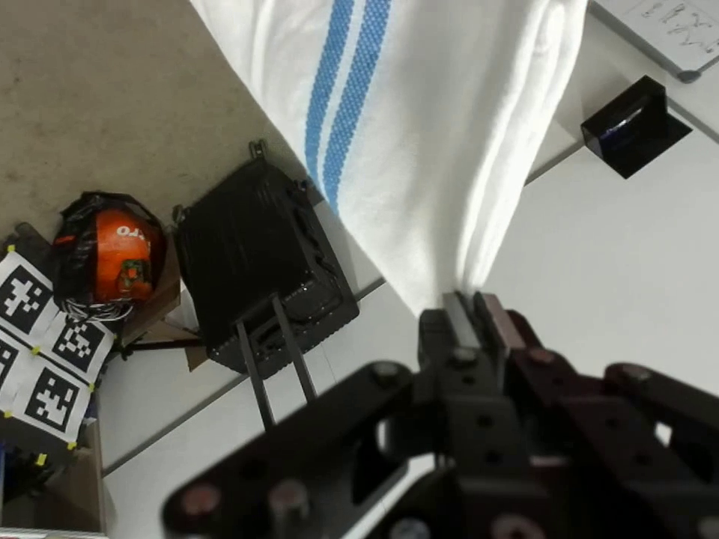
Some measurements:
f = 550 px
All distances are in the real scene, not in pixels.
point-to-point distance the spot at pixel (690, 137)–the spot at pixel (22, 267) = 1.79 meters
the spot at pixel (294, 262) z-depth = 1.58 meters
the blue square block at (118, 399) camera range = No blue square block visible
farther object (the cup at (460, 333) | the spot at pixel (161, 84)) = No cup in view
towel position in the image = (425, 112)
